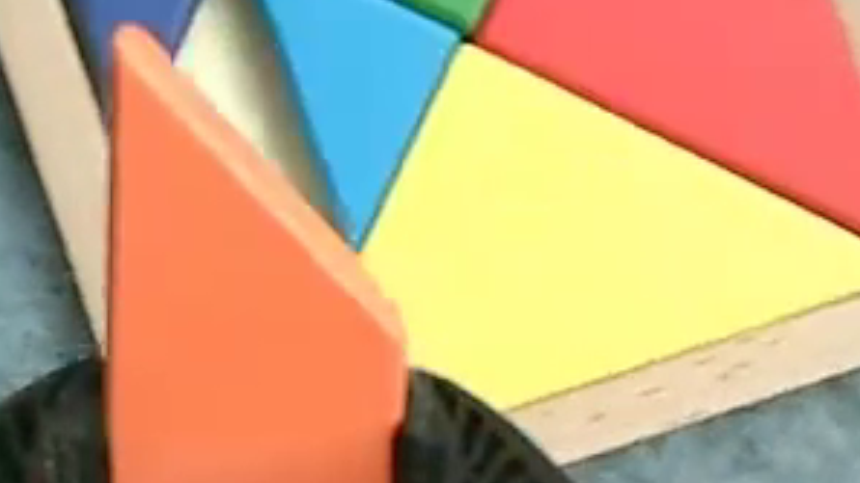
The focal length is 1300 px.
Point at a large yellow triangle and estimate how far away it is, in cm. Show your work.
Position in the image: (557, 247)
Edge pixels: (572, 385), (688, 152)
Apparent size = √((688 − 572)² + (385 − 152)²) = 260 px
Physical size ≈ 3.5 cm
Distance = focal length × physical size ÷ apparent size = 1300 × 3.5 ÷ 260 = 17.5 cm
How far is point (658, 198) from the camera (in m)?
0.177
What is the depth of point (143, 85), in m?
0.106
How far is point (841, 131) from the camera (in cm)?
17.8
